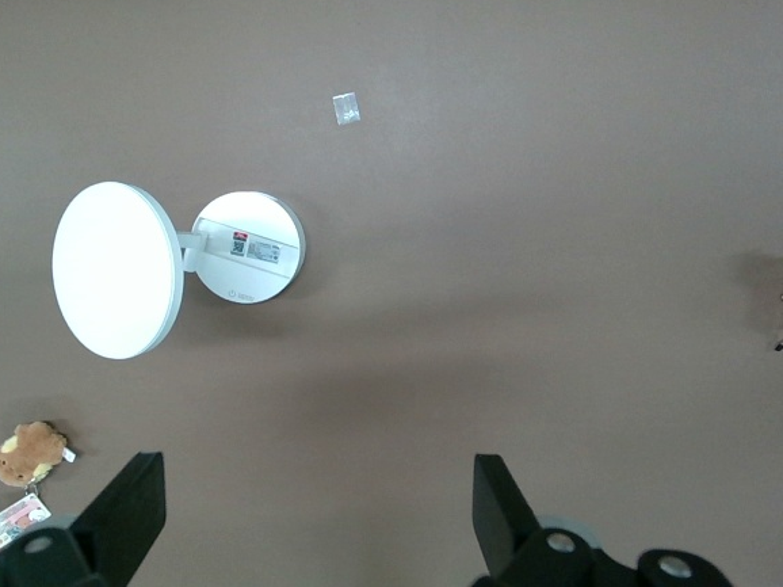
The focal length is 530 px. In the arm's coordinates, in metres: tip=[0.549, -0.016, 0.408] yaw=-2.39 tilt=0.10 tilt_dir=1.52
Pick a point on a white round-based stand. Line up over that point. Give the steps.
White round-based stand: pixel (248, 247)
Where the gripper would land: (371, 265)
Gap right in the picture: about -0.127 m
Gap up in the picture: about 0.025 m
Picture right, in the arm's axes = (cos(yaw), sin(yaw)) = (cos(-2.39), sin(-2.39)) = (-0.731, -0.683)
Picture up, in the arm's axes = (-sin(yaw), cos(yaw)) = (0.683, -0.731)
Move = gap right * picture right + gap up * picture up = -0.127 * (-0.731, -0.683) + 0.025 * (0.683, -0.731) = (0.110, 0.068) m
Target = tip + move = (0.549, -0.016) + (0.110, 0.068) = (0.659, 0.052) m
Length of the move = sqrt(0.110^2 + 0.068^2) = 0.129 m
Lined up already (within 0.02 m)? 0.129 >= 0.02, so no
